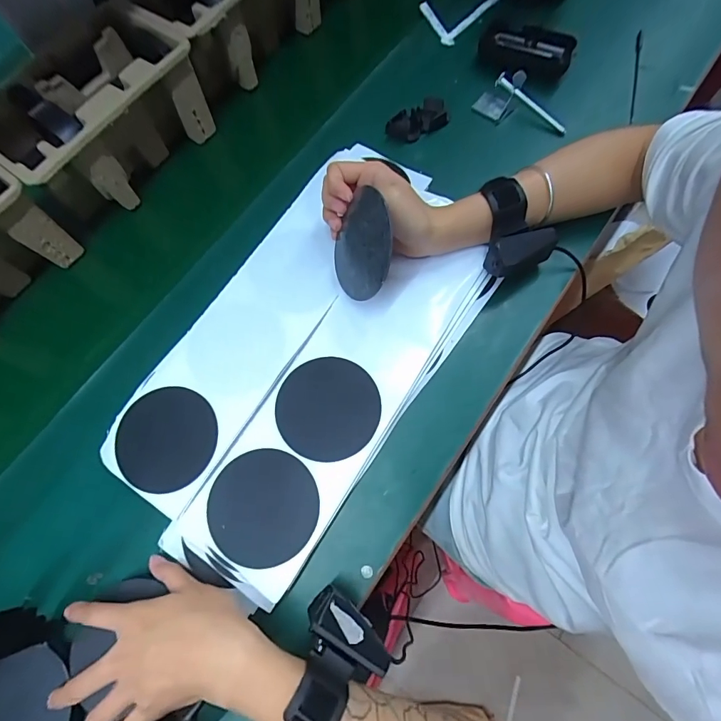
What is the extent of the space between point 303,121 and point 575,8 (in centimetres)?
49.8

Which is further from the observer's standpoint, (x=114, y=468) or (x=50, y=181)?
(x=50, y=181)

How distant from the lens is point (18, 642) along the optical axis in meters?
0.314

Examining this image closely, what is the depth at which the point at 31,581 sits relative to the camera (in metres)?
0.371

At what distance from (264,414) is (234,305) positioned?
0.117 m

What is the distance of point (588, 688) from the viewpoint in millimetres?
896

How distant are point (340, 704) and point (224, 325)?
0.318 metres

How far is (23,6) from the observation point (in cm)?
50.3

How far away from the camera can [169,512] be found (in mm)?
358

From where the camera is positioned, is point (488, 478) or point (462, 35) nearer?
point (488, 478)

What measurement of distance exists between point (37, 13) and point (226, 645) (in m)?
0.742

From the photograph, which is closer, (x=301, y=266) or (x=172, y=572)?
(x=172, y=572)

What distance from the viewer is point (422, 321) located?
410 millimetres

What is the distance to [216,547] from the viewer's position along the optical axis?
342 millimetres

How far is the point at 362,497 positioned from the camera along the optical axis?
1.227ft

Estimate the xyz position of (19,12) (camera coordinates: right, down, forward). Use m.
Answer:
(-0.419, -0.428, 0.502)

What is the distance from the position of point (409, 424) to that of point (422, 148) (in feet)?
1.088

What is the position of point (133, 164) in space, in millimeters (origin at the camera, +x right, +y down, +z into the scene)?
(-285, -246, 514)

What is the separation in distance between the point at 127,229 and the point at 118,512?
0.353 metres

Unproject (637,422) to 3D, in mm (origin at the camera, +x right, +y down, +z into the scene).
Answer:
(194, 44, 287)

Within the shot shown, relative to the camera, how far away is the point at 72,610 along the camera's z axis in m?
0.334

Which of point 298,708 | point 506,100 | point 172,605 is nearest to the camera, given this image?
point 298,708

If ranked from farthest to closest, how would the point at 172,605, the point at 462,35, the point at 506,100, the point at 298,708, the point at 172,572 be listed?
the point at 462,35
the point at 506,100
the point at 172,572
the point at 172,605
the point at 298,708
